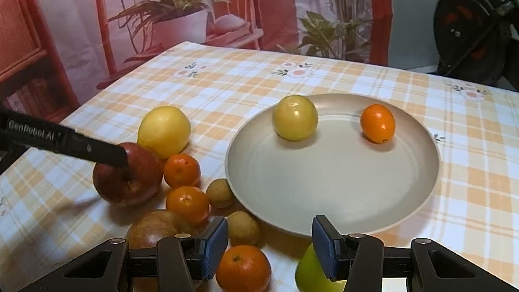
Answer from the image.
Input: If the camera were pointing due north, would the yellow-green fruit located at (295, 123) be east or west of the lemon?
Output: east
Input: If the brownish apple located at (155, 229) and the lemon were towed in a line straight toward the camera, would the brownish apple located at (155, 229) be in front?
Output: yes
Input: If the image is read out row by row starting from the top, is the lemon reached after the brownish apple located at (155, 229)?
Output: no
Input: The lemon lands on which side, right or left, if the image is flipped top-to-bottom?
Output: left
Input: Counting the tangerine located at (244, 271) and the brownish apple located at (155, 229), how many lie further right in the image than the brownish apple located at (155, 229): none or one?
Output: one
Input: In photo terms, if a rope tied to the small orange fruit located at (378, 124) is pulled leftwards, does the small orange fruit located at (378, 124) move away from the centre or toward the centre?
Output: toward the centre
